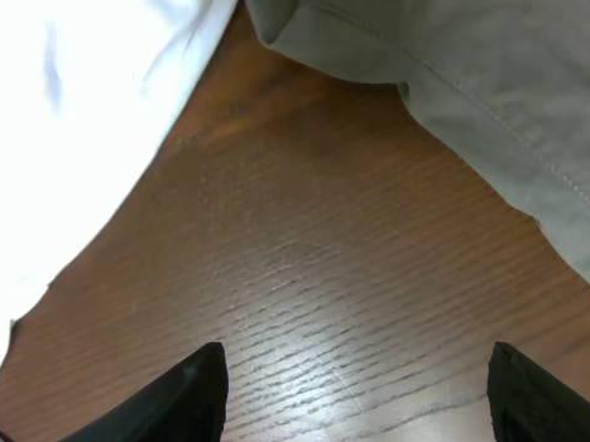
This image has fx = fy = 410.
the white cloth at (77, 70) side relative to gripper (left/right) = left
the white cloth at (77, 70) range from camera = 18 centimeters
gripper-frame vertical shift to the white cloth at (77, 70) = up by 6 centimeters
